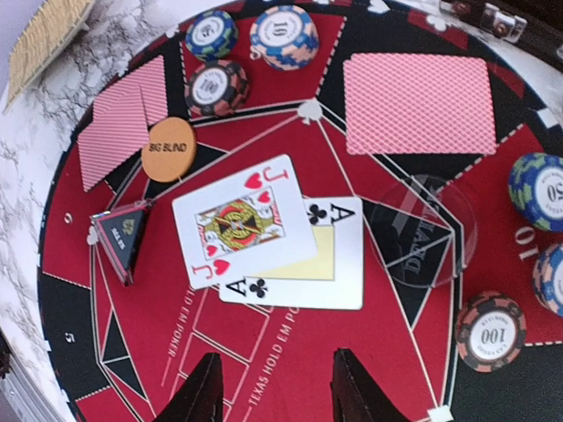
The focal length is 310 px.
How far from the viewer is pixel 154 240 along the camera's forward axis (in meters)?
0.214

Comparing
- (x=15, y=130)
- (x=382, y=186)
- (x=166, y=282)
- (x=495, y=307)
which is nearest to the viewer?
(x=495, y=307)

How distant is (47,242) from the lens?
0.262 meters

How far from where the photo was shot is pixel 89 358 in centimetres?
23.0

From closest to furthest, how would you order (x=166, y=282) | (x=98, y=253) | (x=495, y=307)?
(x=495, y=307) → (x=166, y=282) → (x=98, y=253)

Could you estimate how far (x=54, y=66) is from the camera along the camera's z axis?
0.301m

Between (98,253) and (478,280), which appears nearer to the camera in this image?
(478,280)

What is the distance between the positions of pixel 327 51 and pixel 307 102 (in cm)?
3.9

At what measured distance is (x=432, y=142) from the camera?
164 millimetres

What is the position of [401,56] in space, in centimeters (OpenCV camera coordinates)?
(7.6, -9.6, 17.3)

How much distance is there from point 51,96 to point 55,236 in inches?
6.94

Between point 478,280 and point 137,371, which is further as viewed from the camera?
point 137,371

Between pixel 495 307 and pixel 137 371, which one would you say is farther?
pixel 137 371

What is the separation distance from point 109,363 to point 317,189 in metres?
0.225

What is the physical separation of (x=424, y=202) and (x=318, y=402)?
0.438 feet

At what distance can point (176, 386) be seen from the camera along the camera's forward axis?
0.653ft

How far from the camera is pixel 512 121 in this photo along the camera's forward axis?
0.487 feet

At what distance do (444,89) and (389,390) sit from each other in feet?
0.594

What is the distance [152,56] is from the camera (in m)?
0.236

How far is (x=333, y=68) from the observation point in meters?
0.186

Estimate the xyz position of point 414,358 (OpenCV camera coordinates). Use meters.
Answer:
(0.076, 0.084, 0.155)

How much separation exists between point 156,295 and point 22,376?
305 millimetres

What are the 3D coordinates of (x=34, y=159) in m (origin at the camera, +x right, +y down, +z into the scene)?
(-0.292, -0.060, 0.290)
